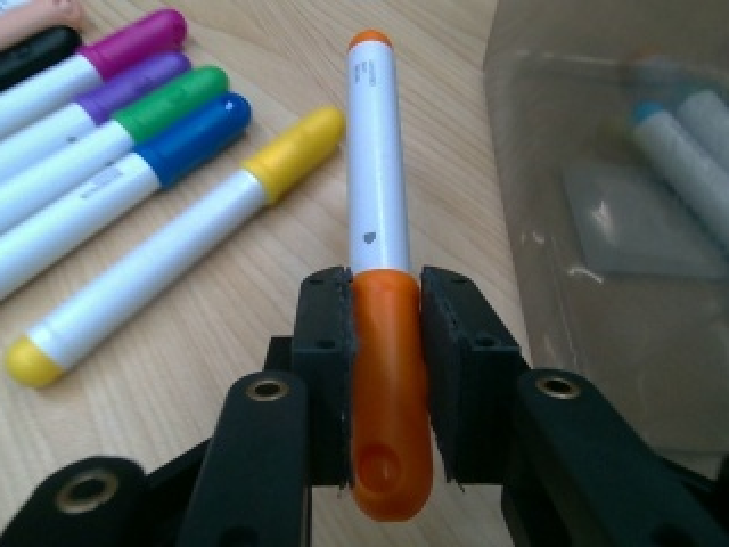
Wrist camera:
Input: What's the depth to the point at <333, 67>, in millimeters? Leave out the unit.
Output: 220
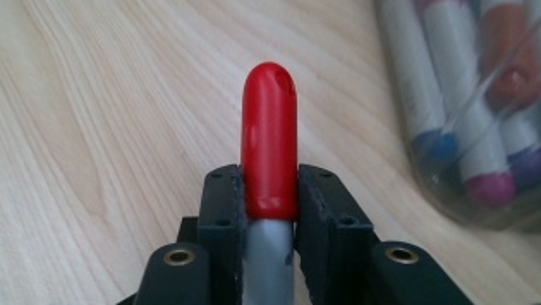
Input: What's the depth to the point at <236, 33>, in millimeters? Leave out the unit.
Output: 187
